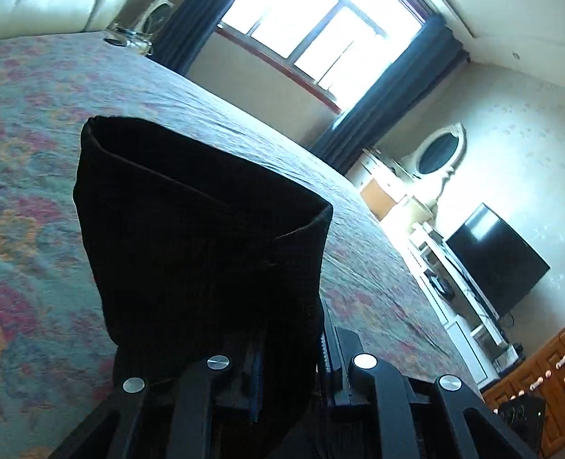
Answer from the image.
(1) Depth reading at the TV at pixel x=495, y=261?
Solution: Looks like 1.55 meters.
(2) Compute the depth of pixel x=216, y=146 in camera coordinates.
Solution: Roughly 0.78 meters.
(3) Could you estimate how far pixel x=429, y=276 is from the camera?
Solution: Around 1.86 meters.
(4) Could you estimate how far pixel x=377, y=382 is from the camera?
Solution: Its depth is about 0.06 meters.
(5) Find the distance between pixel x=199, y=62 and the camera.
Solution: Depth: 2.51 meters.
